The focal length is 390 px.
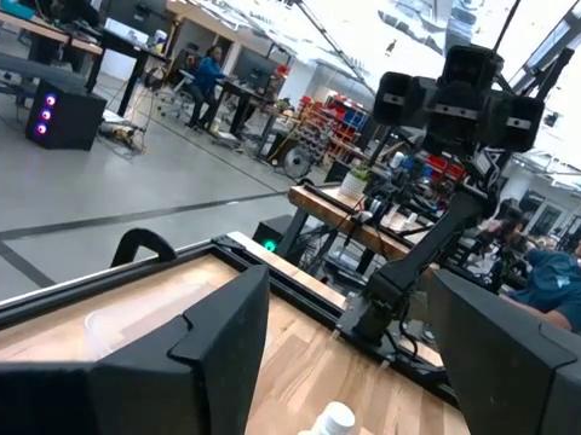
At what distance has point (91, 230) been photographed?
2573 millimetres

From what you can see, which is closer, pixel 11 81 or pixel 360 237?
pixel 360 237

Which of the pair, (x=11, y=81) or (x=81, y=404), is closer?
(x=81, y=404)

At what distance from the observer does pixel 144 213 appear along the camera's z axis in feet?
10.271

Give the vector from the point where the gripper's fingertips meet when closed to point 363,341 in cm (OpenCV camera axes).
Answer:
(12.4, 22.0, 63.9)

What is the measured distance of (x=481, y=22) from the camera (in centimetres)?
418.8

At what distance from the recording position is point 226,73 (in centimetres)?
559.3

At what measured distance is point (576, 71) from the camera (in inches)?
158.25

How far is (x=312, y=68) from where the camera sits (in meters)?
5.408

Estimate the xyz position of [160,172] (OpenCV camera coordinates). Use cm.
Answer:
(-133.7, -46.9, 416.0)

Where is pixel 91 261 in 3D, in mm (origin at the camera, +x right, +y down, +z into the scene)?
(-1107, 247, 2261)

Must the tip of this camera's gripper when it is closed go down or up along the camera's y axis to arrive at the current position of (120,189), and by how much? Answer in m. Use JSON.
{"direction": "up", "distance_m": 0.255}

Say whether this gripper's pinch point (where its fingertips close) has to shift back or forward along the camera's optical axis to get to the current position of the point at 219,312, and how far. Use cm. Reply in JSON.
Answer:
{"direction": "back", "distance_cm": 3.1}

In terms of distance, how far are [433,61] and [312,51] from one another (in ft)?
5.312

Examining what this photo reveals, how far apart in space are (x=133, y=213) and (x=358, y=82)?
3552mm

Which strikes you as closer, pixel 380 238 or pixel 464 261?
pixel 380 238

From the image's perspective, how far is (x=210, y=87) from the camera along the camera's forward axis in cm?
553.1

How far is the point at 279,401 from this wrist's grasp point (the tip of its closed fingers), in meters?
0.488

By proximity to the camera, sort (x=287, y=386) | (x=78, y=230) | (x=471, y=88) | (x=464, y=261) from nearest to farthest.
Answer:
(x=471, y=88) < (x=287, y=386) < (x=464, y=261) < (x=78, y=230)

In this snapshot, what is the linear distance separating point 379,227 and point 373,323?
3.593 ft

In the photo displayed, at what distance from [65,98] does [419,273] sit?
11.558 feet

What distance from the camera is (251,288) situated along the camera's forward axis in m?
0.090

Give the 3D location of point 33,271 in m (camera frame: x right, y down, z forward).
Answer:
(-1.250, 0.263, 1.988)

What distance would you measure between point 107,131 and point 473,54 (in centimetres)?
439.6

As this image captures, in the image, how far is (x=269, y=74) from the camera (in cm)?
547.7

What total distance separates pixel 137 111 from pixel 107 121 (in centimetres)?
80.3

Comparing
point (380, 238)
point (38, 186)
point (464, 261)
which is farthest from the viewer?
point (38, 186)
